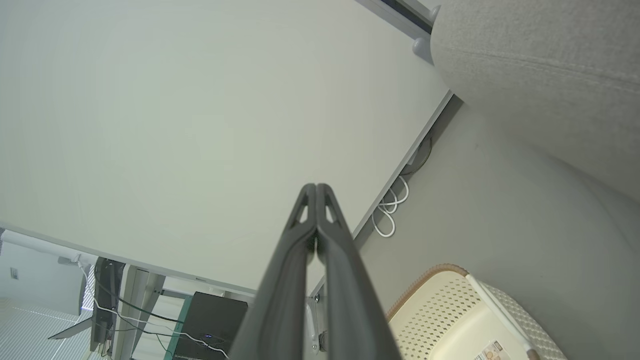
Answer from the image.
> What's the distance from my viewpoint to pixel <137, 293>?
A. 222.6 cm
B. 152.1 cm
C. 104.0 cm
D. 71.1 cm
C
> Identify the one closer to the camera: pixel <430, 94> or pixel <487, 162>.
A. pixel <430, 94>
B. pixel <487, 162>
B
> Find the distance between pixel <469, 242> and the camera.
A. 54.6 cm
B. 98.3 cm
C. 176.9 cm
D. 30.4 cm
A
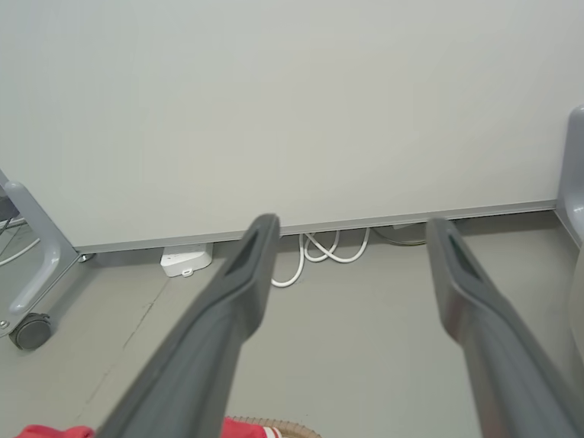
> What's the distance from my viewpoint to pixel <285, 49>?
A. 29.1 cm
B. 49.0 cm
B
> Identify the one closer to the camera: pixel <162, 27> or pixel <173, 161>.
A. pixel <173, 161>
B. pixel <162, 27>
B
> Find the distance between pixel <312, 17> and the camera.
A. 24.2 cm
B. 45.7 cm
B
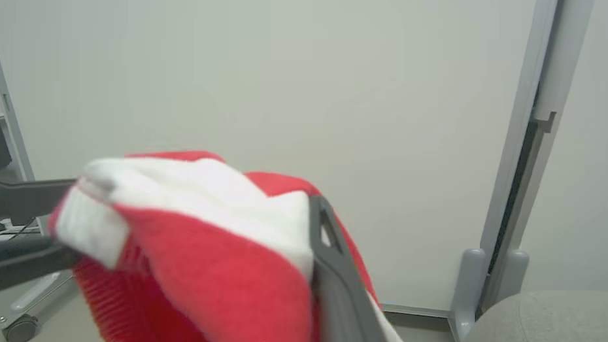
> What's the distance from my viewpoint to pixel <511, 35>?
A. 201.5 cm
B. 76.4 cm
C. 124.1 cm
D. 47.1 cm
D
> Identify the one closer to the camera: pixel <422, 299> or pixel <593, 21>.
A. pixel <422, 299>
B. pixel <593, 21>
B
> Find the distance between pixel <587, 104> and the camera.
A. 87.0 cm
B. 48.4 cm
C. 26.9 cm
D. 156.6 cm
B
